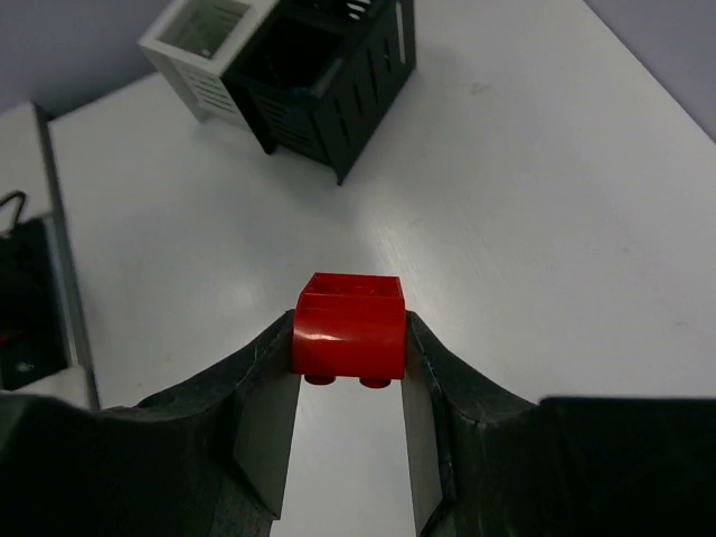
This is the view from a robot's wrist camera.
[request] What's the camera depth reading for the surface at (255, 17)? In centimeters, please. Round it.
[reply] 42
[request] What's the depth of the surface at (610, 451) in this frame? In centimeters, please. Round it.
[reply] 3
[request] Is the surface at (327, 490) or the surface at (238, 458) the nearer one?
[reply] surface at (238, 458)
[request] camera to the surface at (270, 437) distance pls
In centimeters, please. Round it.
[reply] 10
